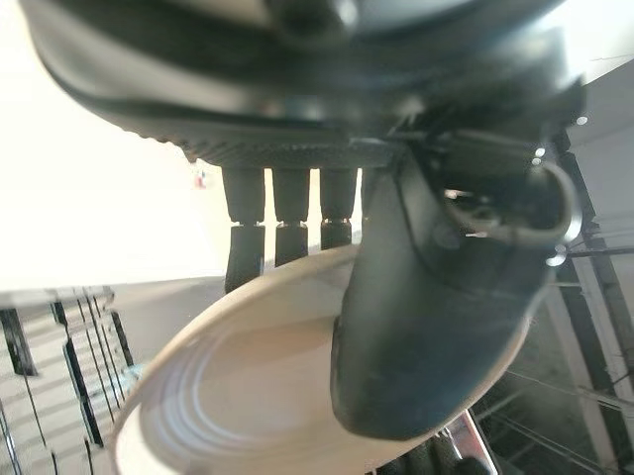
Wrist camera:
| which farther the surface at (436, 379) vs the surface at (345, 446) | The surface at (345, 446). |
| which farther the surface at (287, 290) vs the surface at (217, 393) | The surface at (217, 393). |
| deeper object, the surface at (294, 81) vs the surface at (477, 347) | The surface at (477, 347). |
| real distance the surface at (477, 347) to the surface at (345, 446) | 6.0 in. |
